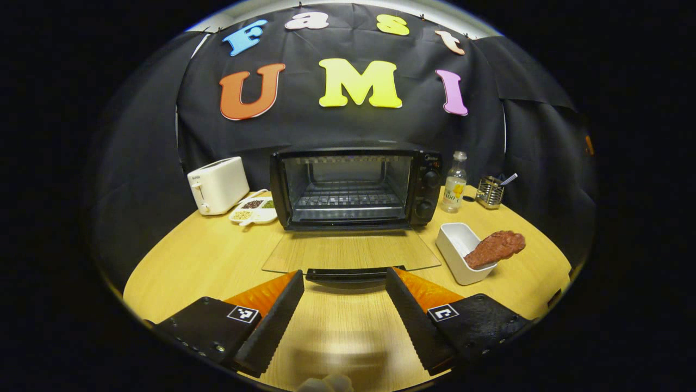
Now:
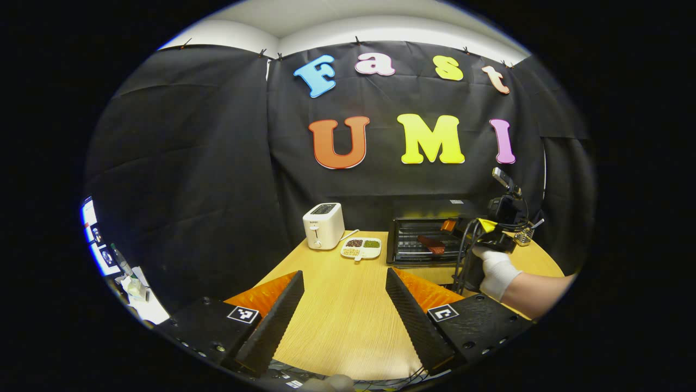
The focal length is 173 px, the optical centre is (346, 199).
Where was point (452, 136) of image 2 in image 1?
[386, 80]
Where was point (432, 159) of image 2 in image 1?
[358, 101]
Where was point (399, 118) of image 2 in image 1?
[321, 63]
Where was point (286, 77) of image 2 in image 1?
[215, 44]
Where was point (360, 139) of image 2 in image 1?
[271, 85]
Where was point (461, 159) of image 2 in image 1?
[397, 103]
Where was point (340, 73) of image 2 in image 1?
[268, 32]
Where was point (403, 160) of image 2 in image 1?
[322, 102]
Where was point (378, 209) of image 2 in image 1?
hidden
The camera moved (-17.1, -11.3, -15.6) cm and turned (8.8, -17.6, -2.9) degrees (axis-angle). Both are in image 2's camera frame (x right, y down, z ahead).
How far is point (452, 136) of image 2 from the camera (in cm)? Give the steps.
Same point in image 1: (386, 80)
Lens distortion: too large to triangulate
Estimated depth ≈ 72.1 cm
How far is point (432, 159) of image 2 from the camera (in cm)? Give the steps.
Same point in image 1: (358, 101)
Lens distortion: too large to triangulate
Estimated depth ≈ 77.1 cm
